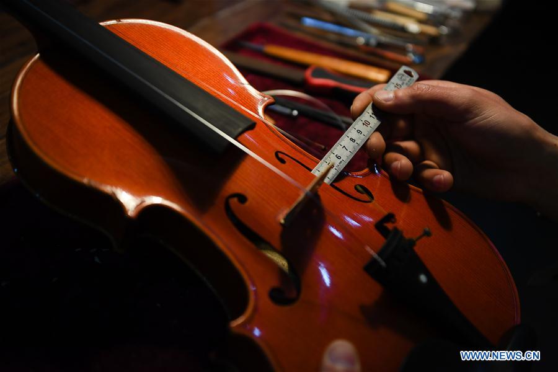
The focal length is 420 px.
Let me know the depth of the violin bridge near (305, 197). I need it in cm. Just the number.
21.6
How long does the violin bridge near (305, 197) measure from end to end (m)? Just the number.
0.040
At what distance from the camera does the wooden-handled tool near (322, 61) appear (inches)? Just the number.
16.5
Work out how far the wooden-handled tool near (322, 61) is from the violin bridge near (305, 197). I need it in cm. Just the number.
24.4
